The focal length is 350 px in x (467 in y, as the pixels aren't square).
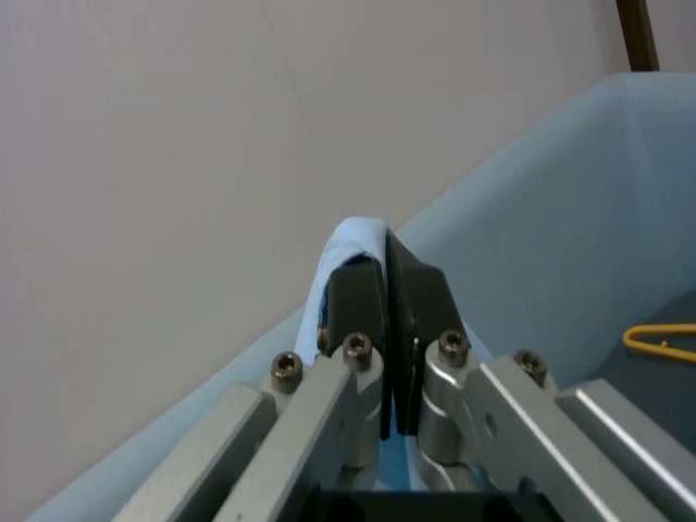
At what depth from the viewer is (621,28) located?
2.519 ft

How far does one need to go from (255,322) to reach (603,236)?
2.281 feet

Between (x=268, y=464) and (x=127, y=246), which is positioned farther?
(x=127, y=246)

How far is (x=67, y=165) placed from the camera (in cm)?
54.8

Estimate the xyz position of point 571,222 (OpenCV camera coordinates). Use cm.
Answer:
(44.2, -5.9, 68.5)

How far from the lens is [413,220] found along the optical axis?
661 mm

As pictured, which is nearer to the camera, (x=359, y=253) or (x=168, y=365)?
(x=359, y=253)

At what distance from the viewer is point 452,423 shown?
3.78 inches

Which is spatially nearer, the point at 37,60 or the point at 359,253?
the point at 359,253

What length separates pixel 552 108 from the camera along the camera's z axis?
2.428 feet

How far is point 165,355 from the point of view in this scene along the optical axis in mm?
606

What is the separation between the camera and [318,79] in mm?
638

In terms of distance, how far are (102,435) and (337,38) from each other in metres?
0.666

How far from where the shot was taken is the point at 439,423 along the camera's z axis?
0.319ft

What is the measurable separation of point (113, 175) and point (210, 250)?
0.570ft

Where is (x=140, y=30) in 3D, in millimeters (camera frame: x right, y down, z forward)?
(-330, -280, 565)

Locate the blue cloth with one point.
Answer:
[353, 241]

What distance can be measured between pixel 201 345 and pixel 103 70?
368 mm
